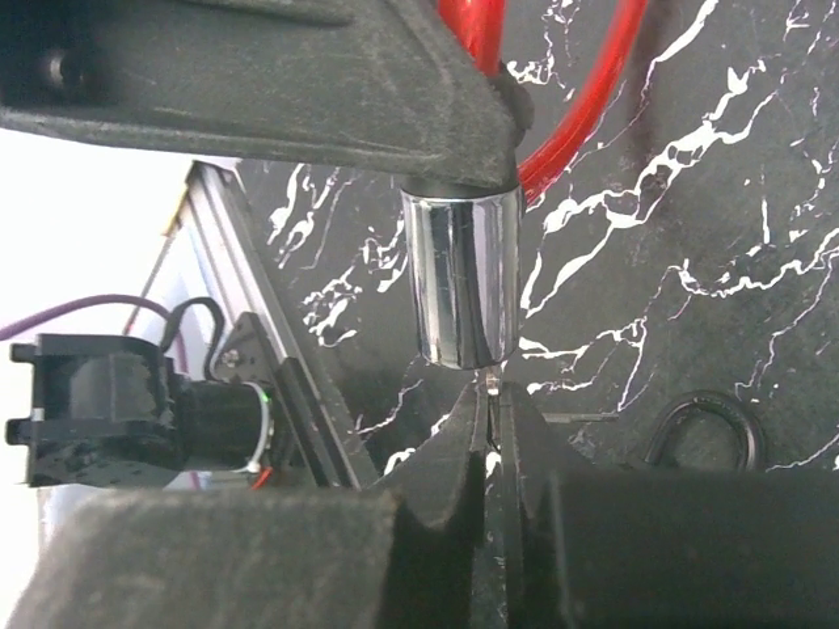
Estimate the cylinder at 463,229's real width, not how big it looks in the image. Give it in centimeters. Looks like 2.3 centimeters.
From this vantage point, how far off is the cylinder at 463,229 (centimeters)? Close to 11.3 centimeters.
